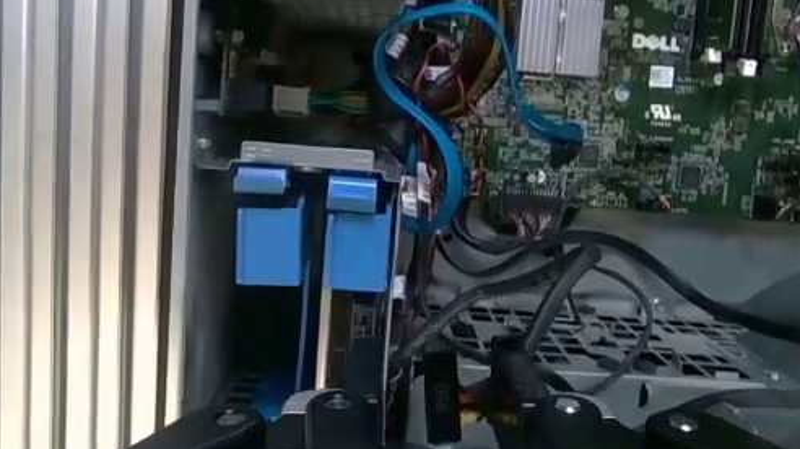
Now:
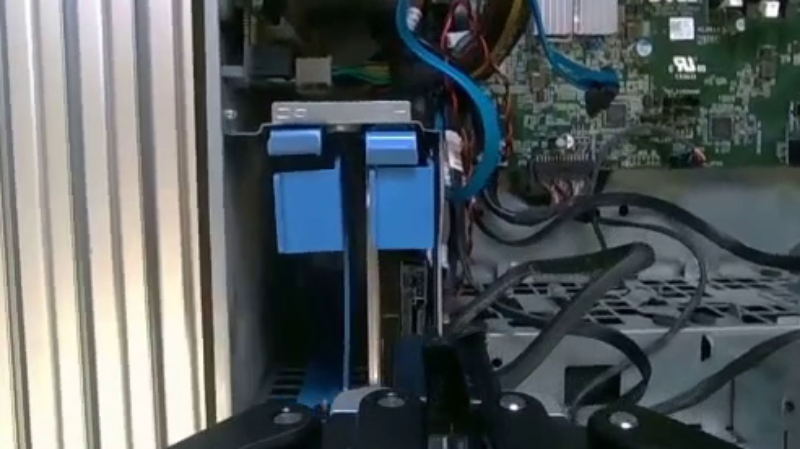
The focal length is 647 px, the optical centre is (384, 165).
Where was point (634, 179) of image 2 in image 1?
[601, 218]
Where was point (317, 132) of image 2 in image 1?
[283, 172]
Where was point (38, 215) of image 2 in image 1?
[20, 200]
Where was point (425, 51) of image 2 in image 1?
[399, 93]
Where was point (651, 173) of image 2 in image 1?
[618, 213]
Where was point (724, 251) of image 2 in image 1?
[680, 295]
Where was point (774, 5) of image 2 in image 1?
[752, 64]
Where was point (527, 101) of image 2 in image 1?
[503, 134]
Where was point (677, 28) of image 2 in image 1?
[657, 76]
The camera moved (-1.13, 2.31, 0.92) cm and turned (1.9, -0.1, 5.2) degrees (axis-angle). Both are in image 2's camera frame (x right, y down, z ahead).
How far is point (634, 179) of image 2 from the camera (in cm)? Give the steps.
Match in image 1: (601, 218)
Lens distortion: small
Without the rotation = (601, 218) rotated by (-1.9, 0.1, -5.2) degrees = (608, 220)
Parallax in y = 220 - 179 = 41 px
Pixels from centre = 220 - 165 = 55 px
Depth = (focal length · move down - pixels from centre · move ahead) / parallax = (647 · 2.31 - 55 · 0.92) / 41 = (1494.57 - 50.6) / 41 = 1443.97 / 41 = 35.2 cm
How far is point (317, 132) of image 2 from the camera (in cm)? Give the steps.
Match in image 1: (283, 172)
Lens distortion: small
Without the rotation = (283, 172) rotated by (-1.9, 0.1, -5.2) degrees = (286, 203)
Parallax in y = 203 - 132 = 71 px
Pixels from centre = 203 - 165 = 38 px
Depth = (focal length · move down - pixels from centre · move ahead) / parallax = (647 · 2.31 - 38 · 0.92) / 71 = (1494.57 - 34.96) / 71 = 1459.61 / 71 = 20.6 cm
